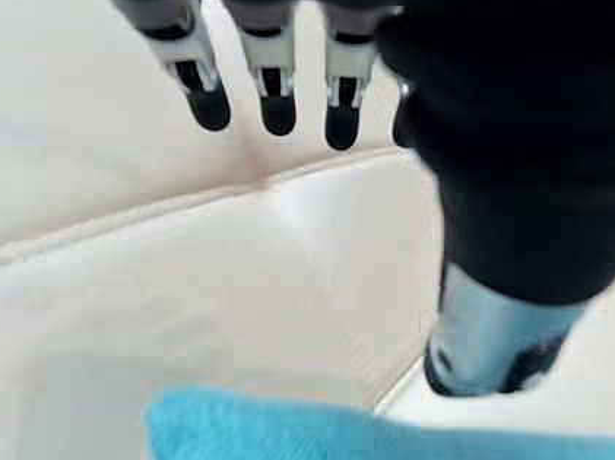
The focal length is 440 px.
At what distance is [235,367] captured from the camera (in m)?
0.22

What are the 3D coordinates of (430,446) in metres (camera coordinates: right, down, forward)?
(0.024, 0.042, 0.084)

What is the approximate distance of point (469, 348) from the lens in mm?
85

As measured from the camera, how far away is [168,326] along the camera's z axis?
0.21 meters

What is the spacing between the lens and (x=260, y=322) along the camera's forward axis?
243 mm

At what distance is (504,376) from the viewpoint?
88 mm

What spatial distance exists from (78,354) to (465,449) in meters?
0.16

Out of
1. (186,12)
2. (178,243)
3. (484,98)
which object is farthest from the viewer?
(178,243)

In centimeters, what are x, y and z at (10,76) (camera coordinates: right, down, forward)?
(-13.1, -6.8, 20.6)

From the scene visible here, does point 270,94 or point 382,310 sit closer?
point 270,94

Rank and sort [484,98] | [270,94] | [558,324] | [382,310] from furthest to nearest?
[382,310]
[270,94]
[558,324]
[484,98]

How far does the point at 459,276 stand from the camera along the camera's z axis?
0.239ft

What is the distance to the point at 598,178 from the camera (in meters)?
0.05

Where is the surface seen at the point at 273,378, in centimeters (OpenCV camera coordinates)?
(-1.8, 7.9, 23.6)

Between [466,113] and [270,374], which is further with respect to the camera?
[270,374]

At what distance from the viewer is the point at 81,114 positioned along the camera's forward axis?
22.0cm

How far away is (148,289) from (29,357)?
0.05 m

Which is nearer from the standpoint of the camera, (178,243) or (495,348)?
(495,348)

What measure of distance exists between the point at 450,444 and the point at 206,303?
0.16 meters

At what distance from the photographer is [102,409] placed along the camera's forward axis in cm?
18.1

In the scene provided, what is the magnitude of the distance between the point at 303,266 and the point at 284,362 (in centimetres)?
6.1

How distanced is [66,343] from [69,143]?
91mm

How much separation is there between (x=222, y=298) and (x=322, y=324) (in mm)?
68
